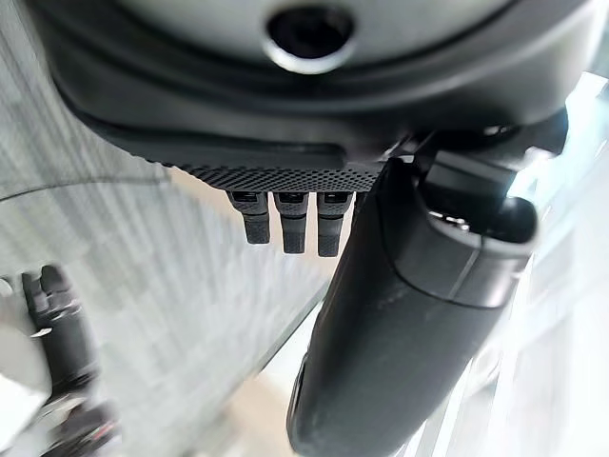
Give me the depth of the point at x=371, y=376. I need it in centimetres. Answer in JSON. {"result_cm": 6.8}
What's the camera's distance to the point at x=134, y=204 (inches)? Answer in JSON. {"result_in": 34.2}
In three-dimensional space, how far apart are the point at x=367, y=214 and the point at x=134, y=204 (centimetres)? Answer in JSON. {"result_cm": 98.8}
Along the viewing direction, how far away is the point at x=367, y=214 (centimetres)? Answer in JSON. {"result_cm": 6.1}
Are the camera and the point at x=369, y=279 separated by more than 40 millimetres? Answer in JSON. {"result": true}
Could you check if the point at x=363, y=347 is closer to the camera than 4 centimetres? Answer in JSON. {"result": false}
